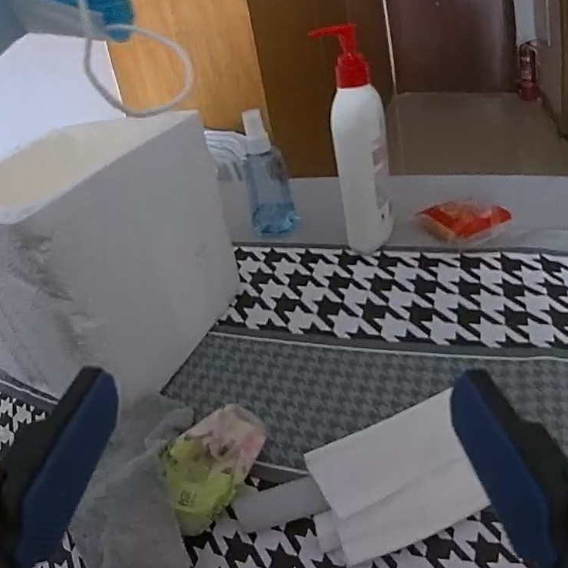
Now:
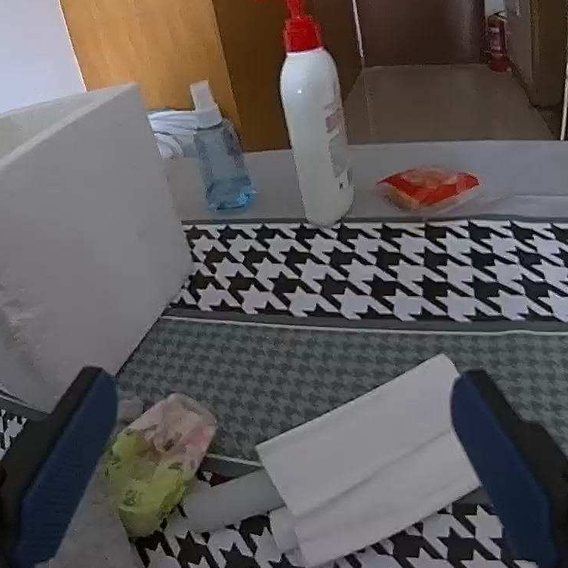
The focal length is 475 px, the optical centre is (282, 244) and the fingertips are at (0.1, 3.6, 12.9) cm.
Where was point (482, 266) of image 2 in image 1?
[513, 296]
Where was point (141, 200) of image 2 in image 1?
[198, 222]
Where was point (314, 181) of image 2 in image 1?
[358, 211]
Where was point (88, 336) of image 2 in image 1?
[144, 347]
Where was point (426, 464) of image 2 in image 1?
[459, 475]
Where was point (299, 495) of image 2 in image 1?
[343, 500]
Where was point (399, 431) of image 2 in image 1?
[434, 445]
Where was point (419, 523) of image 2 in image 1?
[450, 528]
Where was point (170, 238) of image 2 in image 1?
[222, 259]
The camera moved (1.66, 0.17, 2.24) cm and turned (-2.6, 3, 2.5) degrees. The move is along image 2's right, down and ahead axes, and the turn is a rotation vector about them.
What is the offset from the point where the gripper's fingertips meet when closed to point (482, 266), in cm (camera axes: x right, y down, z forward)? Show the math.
Match in image 1: (513, 296)
Lens distortion: too large to triangulate
Estimated depth ≈ 32.2 cm
Right of the camera ≈ 14.5 cm
Down from the camera ≈ 1.6 cm
From the fingertips = (right, down, depth) - fingertips = (14.5, 1.6, 32.2) - (0.1, 3.6, 12.9) = (14.4, -2.0, 19.3) cm
Between the fingers? no
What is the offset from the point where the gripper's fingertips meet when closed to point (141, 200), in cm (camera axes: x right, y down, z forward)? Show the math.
Match in image 1: (198, 222)
Lens distortion: too large to triangulate
Estimated depth ≈ 31.6 cm
Right of the camera ≈ -9.7 cm
Down from the camera ≈ -3.0 cm
From the fingertips = (right, down, depth) - fingertips = (-9.7, -3.0, 31.6) - (0.1, 3.6, 12.9) = (-9.8, -6.6, 18.7) cm
Between the fingers? no
